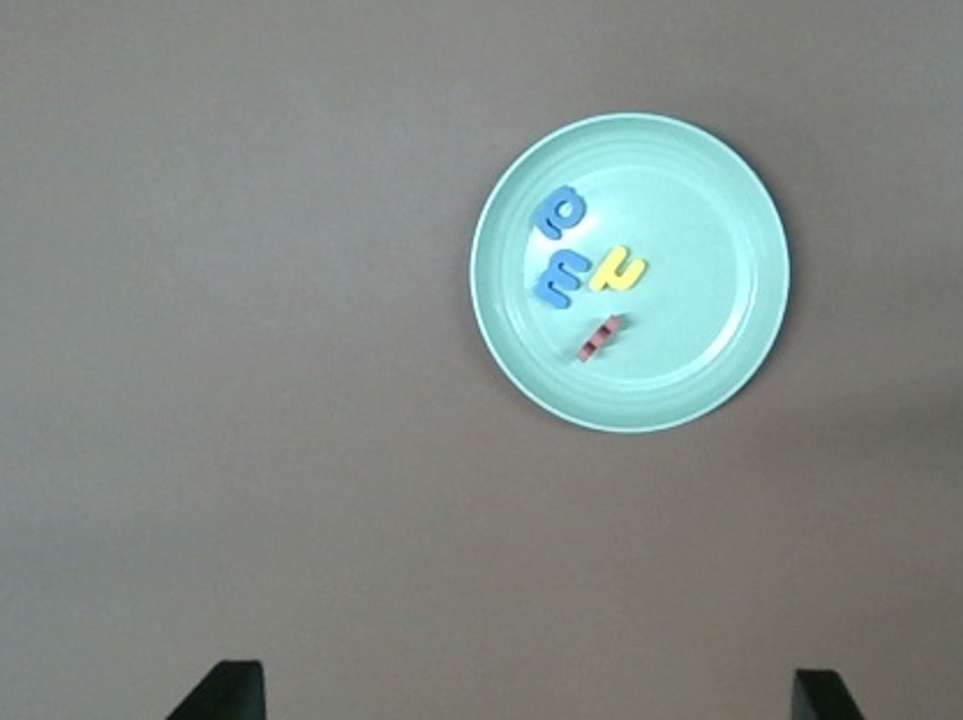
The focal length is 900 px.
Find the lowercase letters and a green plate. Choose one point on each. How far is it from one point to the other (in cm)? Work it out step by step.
Lowercase letters: at (603, 275), depth ≈ 57.7 cm
Green plate: at (728, 192), depth ≈ 55.8 cm
Gap across the image ≈ 9.2 cm
Depth gap = 57.7 - 55.8 = 1.9 cm
Distance = √(gap across the image² + depth gap²) = √(9.2² + 1.9²) = 9.4 cm
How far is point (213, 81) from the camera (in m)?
0.59
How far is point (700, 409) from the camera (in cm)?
56.9
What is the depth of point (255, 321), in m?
0.61
